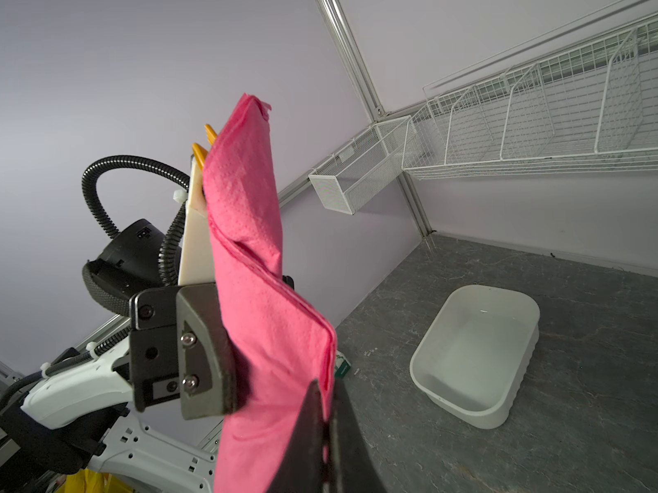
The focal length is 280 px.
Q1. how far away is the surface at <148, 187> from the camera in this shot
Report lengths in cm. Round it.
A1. ~60cm

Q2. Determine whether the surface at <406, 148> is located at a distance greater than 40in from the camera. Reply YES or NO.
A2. NO

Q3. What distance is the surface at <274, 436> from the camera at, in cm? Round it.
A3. ~10cm

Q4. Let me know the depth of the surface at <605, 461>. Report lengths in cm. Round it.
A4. ~37cm

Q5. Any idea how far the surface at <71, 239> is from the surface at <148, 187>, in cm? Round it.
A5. ~17cm

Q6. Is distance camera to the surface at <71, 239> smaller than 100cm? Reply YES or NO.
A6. YES

